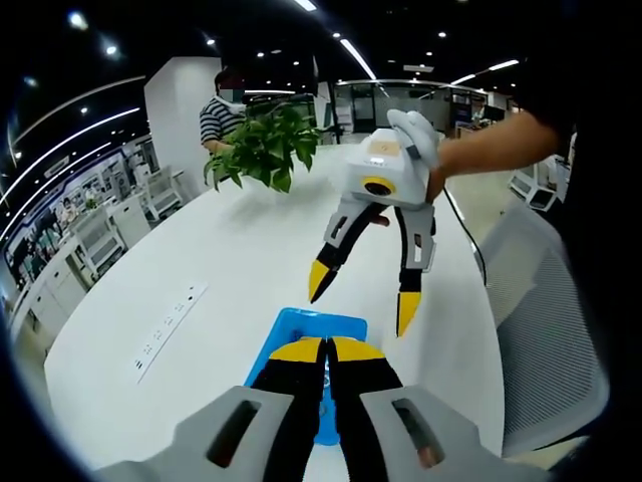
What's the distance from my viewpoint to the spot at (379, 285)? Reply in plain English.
Depth: 37.5cm.
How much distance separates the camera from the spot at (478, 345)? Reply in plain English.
Approximately 23.4cm.
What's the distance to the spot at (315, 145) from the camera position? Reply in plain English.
Around 62.5cm.
